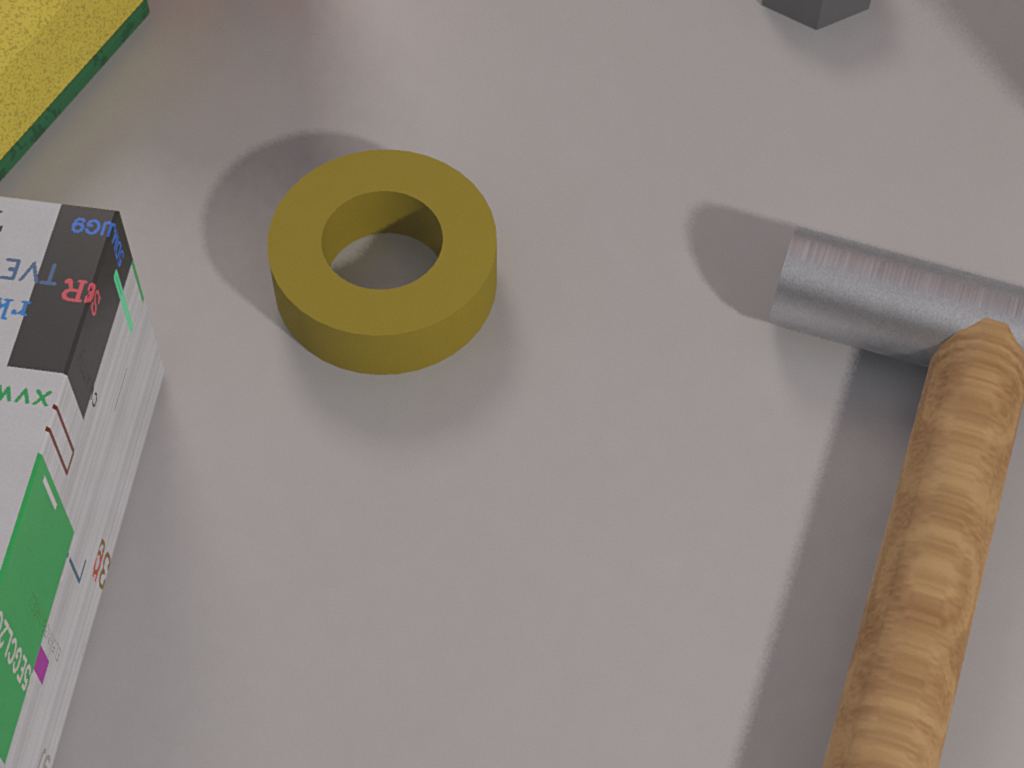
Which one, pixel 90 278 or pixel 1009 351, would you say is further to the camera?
pixel 1009 351

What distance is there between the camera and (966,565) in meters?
0.444

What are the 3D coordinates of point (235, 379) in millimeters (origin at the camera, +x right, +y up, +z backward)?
(-73, 1, -497)

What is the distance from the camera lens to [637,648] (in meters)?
0.458

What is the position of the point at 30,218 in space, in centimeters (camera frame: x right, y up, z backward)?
(-11.1, 3.8, -43.5)

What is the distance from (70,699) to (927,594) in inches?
7.97

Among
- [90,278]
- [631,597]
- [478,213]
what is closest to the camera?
[90,278]

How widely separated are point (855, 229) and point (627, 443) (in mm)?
95

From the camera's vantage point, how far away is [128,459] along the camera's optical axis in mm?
473

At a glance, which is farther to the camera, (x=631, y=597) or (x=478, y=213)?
(x=478, y=213)

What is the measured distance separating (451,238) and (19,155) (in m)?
0.130

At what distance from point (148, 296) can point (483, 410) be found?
0.097 metres

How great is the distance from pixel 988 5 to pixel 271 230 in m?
0.229

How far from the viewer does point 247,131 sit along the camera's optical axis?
21.30 inches

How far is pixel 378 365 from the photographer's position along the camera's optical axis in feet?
1.621

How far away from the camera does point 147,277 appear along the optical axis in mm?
514

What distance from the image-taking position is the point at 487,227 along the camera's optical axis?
1.641ft

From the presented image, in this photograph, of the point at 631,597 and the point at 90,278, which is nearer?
the point at 90,278

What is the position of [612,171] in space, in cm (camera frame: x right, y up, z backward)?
(2.8, 6.0, -53.4)

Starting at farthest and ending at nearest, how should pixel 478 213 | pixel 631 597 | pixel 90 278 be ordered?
pixel 478 213 > pixel 631 597 > pixel 90 278

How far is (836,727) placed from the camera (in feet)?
1.412

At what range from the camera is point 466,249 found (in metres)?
0.496

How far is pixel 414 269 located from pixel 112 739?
0.151 metres
